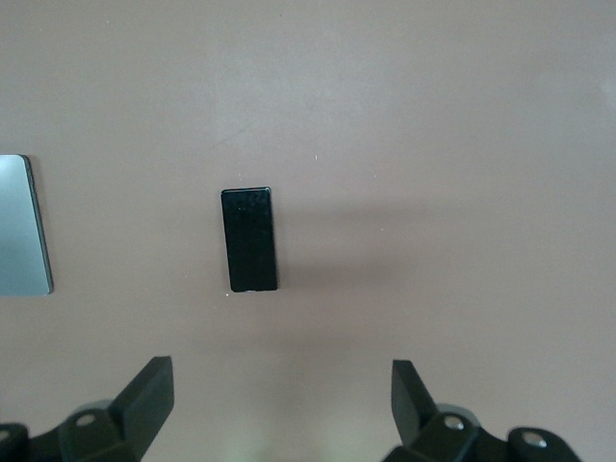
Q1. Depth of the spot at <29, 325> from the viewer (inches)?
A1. 23.1

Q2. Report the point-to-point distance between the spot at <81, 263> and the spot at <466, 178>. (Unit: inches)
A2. 23.4

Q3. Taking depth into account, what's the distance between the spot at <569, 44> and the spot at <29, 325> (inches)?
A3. 35.6

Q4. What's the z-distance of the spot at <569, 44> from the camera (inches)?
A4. 20.0

